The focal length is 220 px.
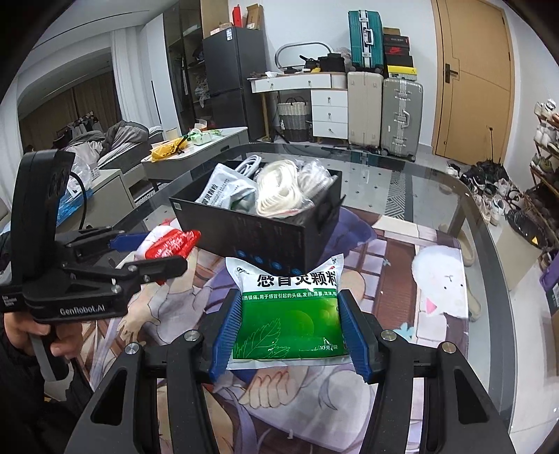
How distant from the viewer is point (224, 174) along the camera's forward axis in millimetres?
248

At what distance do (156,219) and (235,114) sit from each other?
7.065 feet

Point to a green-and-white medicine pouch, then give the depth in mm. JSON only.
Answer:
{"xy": [290, 314], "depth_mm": 110}

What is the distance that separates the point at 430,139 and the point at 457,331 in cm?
239.6

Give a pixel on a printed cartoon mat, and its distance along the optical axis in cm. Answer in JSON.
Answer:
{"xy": [437, 279], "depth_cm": 19.9}

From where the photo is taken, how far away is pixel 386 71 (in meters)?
1.245

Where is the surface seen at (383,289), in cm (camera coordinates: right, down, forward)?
(9.5, 4.8, 19.9)

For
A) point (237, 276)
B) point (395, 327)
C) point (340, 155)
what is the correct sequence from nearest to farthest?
point (237, 276)
point (395, 327)
point (340, 155)

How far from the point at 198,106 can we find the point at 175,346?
3.030 metres

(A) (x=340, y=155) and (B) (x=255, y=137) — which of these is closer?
(A) (x=340, y=155)

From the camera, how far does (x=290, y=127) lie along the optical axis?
200.8 centimetres

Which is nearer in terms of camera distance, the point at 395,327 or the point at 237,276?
the point at 237,276

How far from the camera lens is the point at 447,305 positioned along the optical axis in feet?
0.565

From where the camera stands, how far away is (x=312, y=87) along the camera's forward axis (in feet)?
5.116

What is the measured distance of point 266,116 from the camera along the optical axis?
2112 millimetres

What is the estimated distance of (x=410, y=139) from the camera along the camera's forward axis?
4.772ft

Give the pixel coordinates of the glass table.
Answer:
(437, 182)

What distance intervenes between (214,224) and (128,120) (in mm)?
3755

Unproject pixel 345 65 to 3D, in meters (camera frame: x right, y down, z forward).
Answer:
(0.491, -1.566, 1.373)

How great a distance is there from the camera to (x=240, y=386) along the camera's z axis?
0.139 meters
